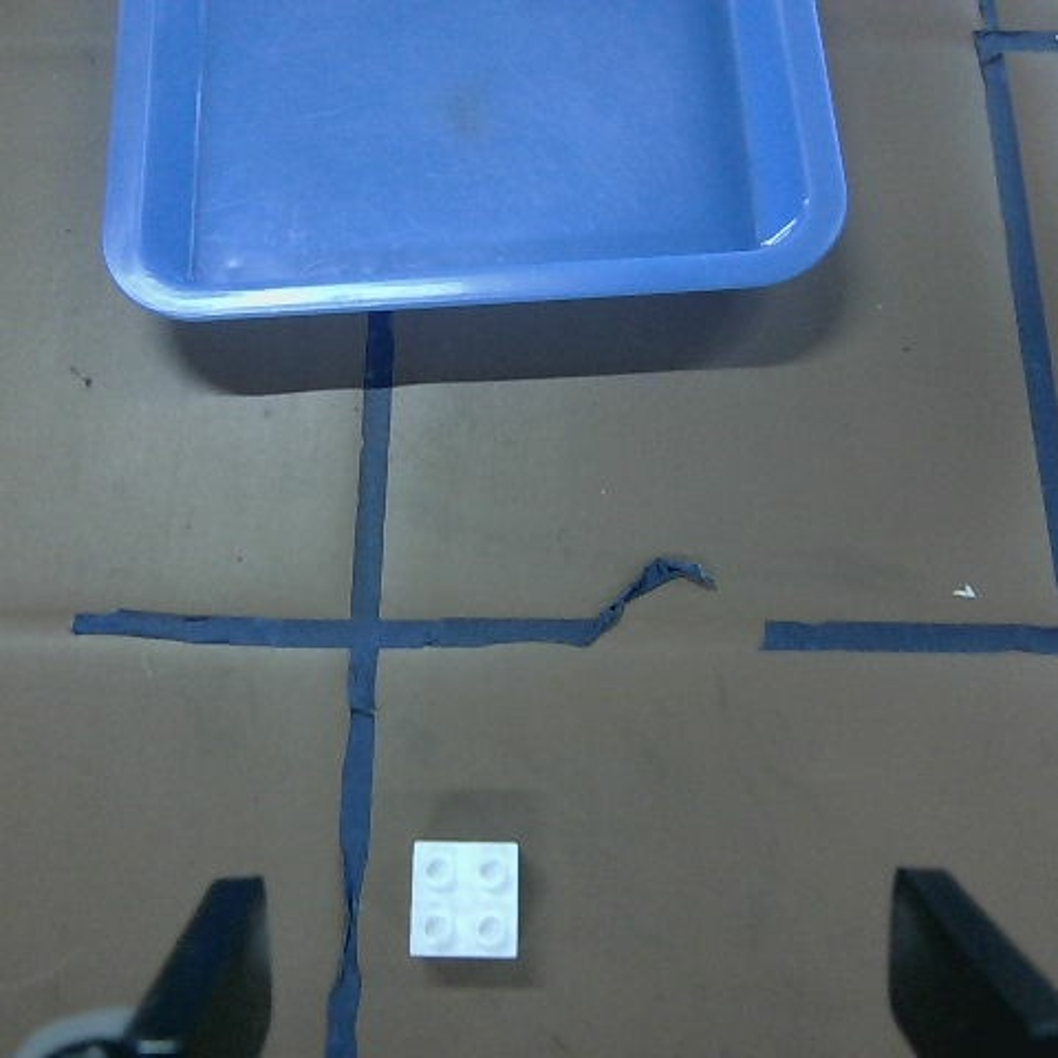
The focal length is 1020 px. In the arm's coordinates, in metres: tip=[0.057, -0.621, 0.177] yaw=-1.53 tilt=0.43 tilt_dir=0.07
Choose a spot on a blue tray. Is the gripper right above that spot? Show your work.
Blue tray: at (325, 155)
Where the gripper would land: (553, 887)
Gap right in the picture ≈ -0.080 m
Gap up in the picture ≈ 0.271 m
Picture right, in the arm's axes = (cos(yaw), sin(yaw)) = (cos(-1.53), sin(-1.53)) = (0.041, -0.999)
Picture up, in the arm's axes = (-sin(yaw), cos(yaw)) = (0.999, 0.041)
Move = gap right × picture right + gap up × picture up = -0.080 × (0.041, -0.999) + 0.271 × (0.999, 0.041) = (0.267, 0.091) m
Goal = tip + move = (0.057, -0.621) + (0.267, 0.091) = (0.324, -0.530) m
Distance to move = √(0.267² + 0.091²) = 0.282 m
Lined up (within 0.02 m)? 0.282 ≥ 0.02, so no
